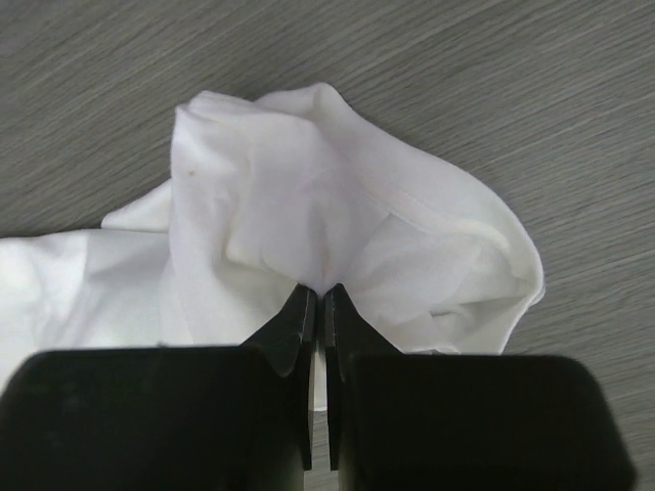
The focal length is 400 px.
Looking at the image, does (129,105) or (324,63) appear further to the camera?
(129,105)

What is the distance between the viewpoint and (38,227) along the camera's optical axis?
24.4 centimetres

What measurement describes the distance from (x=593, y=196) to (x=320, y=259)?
5.24 inches

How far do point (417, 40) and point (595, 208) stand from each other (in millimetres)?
114

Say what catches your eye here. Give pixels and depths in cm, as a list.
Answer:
- white t-shirt (338, 215): 15.6 cm

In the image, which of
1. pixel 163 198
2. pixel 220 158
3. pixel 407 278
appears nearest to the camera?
pixel 220 158

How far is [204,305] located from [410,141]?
0.397ft

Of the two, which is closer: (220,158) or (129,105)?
(220,158)

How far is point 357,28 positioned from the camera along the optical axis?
0.613ft

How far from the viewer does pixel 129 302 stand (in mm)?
215

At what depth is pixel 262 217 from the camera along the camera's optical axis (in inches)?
6.25

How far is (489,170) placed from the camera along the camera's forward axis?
0.623 ft

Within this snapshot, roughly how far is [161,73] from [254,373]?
0.213 m

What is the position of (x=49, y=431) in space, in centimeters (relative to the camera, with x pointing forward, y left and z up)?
(3.1, 2.2, -1.5)

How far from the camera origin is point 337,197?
15.9cm

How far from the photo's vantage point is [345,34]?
18.8cm

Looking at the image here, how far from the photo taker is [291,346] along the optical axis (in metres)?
0.087

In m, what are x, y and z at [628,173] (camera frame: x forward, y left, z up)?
(0.179, -0.136, 0.032)
